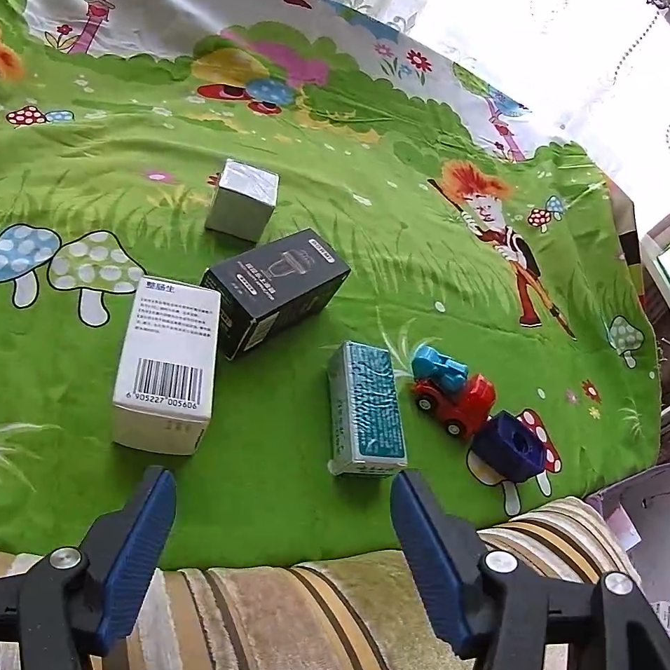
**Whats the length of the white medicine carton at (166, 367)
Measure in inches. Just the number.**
3.1

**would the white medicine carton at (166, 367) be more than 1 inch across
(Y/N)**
Y

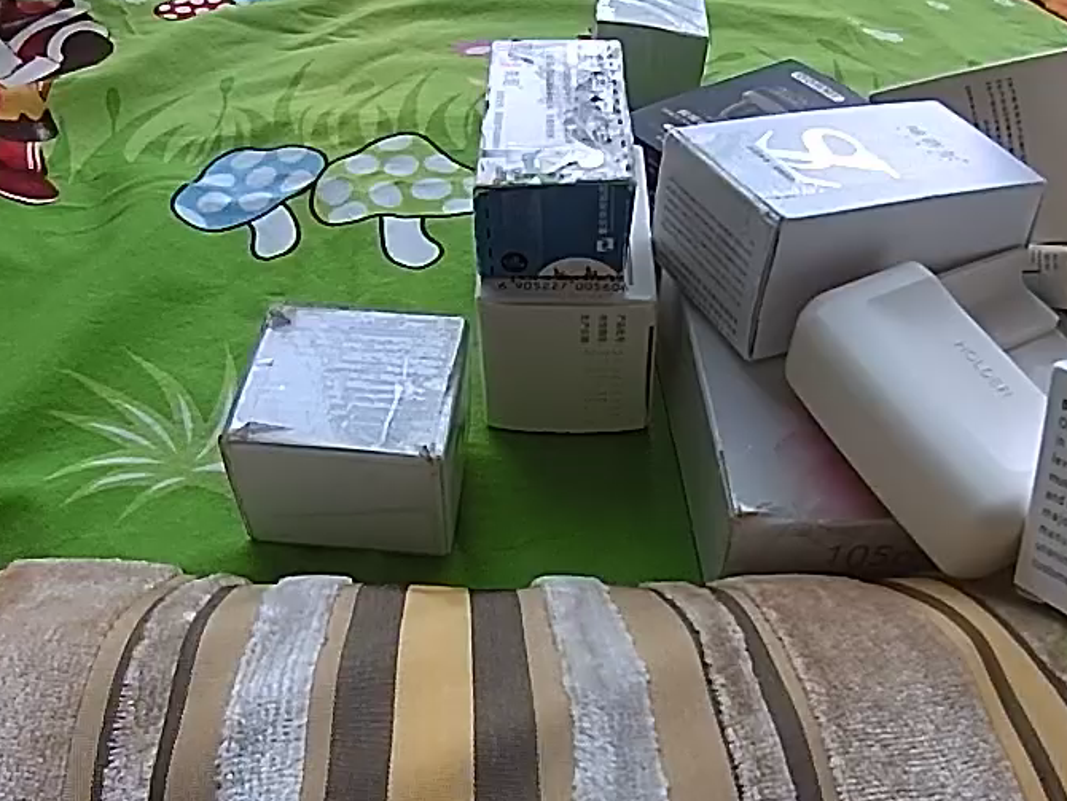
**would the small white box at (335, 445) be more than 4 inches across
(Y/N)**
N

